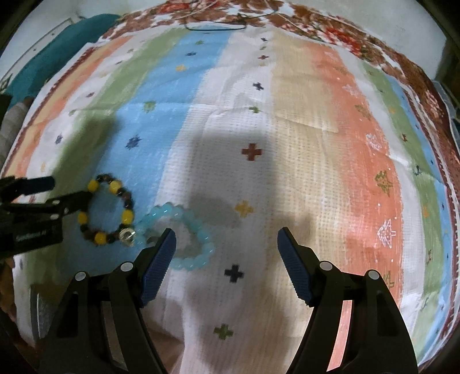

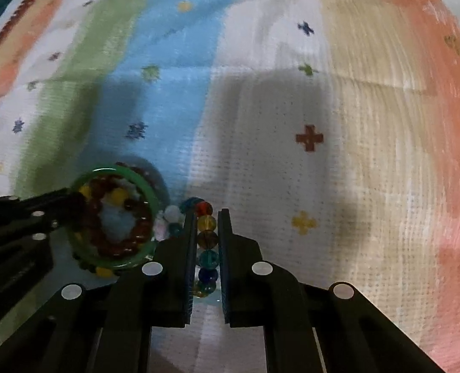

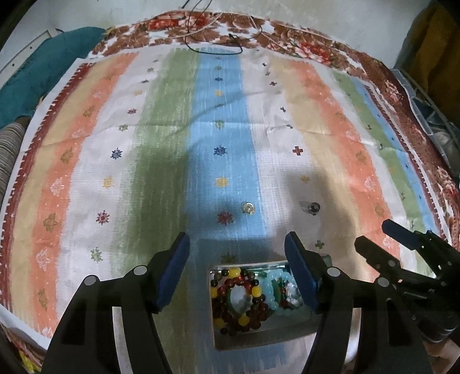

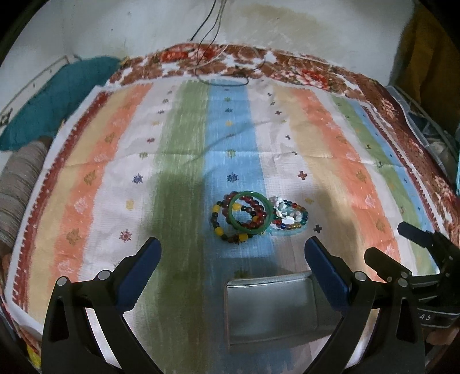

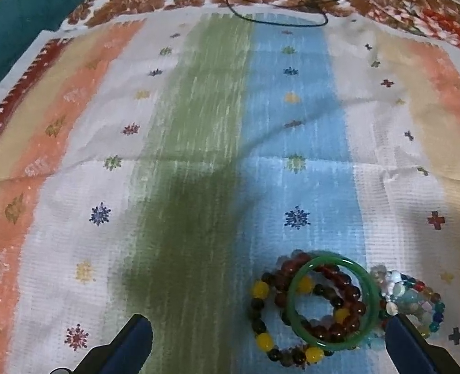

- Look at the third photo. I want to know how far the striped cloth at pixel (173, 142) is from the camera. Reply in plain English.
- About 30.3 centimetres from the camera.
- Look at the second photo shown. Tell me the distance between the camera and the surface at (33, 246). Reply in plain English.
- It's 9.1 centimetres away.
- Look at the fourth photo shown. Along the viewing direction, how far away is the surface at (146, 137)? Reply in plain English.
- 37.4 centimetres or so.
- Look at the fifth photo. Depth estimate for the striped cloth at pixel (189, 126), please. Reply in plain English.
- I'd say 31.8 centimetres.
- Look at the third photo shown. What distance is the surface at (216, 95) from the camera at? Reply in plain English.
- The surface at (216, 95) sits about 37.3 centimetres away.
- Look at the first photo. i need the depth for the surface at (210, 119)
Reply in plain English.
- The depth is 19.3 centimetres.
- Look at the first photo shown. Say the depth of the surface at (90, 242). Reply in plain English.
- It's 13.9 centimetres away.
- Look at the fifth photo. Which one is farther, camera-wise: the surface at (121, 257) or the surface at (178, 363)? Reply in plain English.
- The surface at (121, 257) is deeper.
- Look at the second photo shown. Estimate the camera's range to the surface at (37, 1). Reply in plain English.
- Estimated at 35.9 centimetres.
